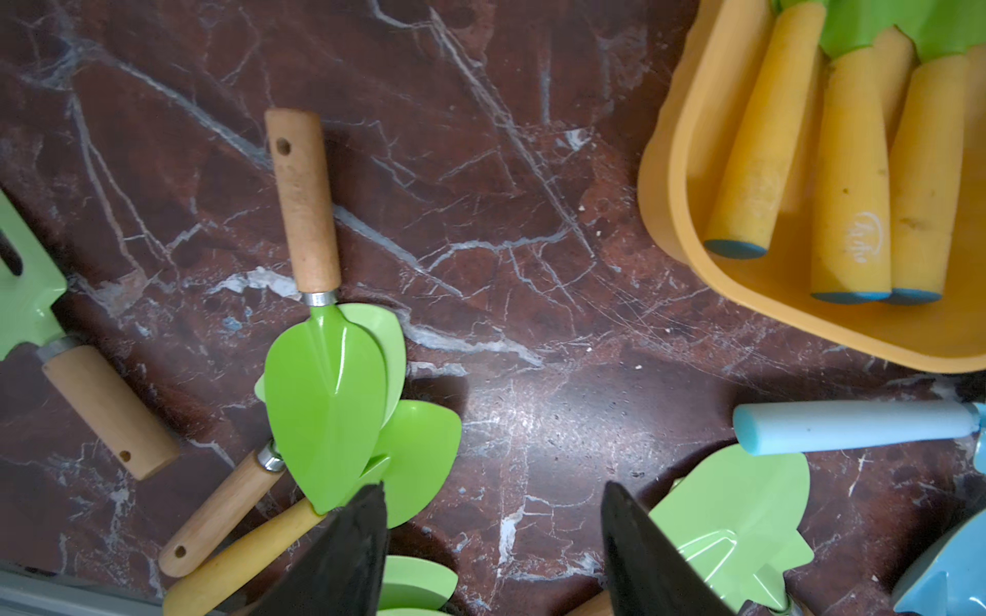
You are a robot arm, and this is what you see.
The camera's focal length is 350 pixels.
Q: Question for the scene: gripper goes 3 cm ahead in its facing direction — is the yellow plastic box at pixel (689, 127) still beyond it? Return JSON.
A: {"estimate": true}
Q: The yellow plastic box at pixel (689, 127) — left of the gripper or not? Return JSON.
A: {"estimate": false}
